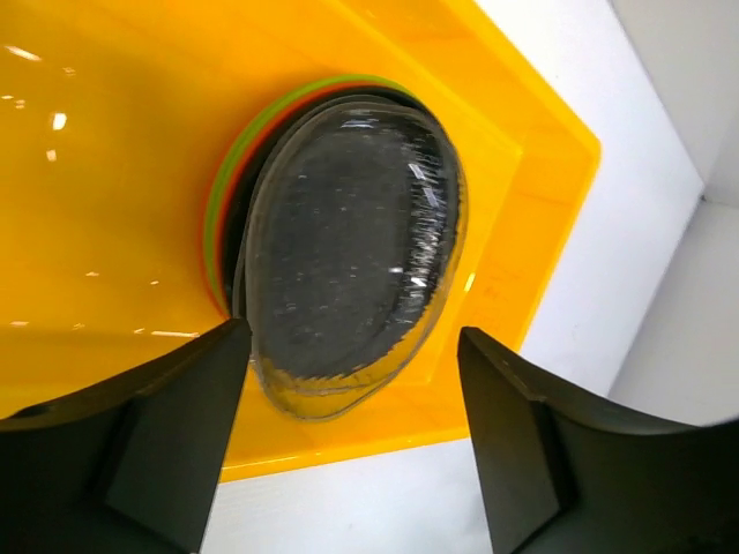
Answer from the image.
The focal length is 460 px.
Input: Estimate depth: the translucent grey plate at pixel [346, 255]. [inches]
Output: roughly 8.9 inches
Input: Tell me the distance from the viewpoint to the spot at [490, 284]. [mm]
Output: roughly 380 millimeters
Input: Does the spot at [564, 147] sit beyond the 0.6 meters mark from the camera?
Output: no
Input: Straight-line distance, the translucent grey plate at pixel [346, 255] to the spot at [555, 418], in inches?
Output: roughly 6.5 inches
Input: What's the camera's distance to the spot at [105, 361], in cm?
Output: roughly 21.3 centimeters
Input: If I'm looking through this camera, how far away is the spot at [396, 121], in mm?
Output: roughly 214 millimeters
